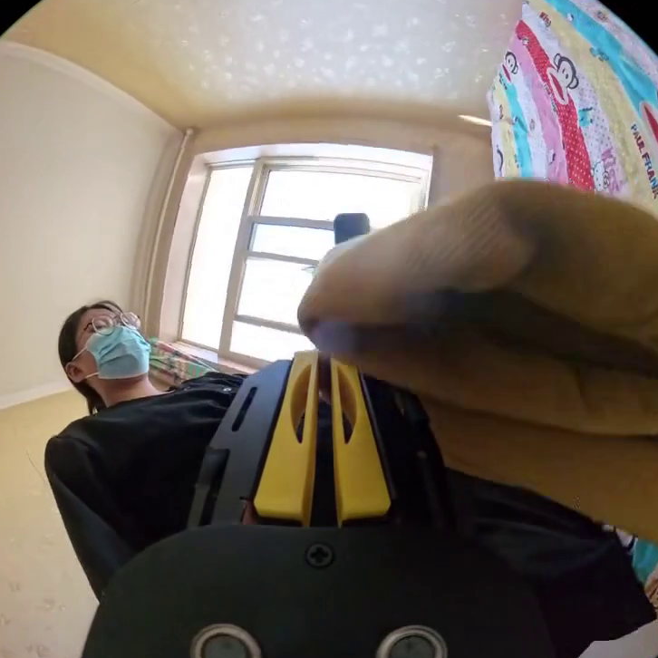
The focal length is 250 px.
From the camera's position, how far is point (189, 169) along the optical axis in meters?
1.590

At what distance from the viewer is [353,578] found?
0.034 m

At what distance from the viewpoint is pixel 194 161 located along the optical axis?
160.0cm

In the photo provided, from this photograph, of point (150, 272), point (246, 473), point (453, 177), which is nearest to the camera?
point (246, 473)

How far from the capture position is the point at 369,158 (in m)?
1.448

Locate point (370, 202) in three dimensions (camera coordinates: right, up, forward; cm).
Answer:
(27.4, 83.7, 156.8)

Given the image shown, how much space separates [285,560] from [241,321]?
6.278 ft

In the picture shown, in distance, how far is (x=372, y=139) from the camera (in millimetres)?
1324

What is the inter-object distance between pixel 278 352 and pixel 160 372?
939mm

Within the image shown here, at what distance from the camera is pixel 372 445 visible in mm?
71

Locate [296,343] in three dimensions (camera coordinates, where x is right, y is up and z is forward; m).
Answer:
(-0.219, -0.092, 1.710)

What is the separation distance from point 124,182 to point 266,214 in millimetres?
1145

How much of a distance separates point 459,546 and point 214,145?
7.391ft

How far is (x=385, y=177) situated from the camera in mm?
1517

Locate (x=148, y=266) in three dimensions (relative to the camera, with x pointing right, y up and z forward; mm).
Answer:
(-1415, 531, 1678)

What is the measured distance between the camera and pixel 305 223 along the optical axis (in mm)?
1643

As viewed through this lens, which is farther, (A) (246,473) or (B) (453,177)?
(B) (453,177)

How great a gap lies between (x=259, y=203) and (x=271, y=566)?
203.8cm

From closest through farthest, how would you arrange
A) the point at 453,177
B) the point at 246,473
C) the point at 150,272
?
the point at 246,473 < the point at 453,177 < the point at 150,272

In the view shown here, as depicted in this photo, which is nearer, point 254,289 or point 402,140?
point 402,140

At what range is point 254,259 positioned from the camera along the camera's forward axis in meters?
1.775

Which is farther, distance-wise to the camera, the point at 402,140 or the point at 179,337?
the point at 179,337

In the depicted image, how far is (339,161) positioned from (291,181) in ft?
1.227
